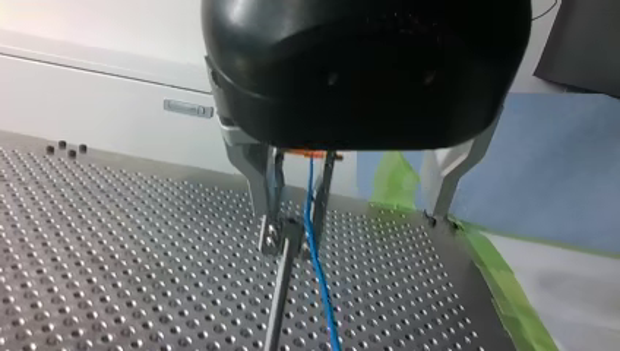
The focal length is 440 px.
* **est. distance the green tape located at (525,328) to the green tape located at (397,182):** 12 inches.
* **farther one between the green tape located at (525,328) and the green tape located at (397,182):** The green tape located at (397,182).
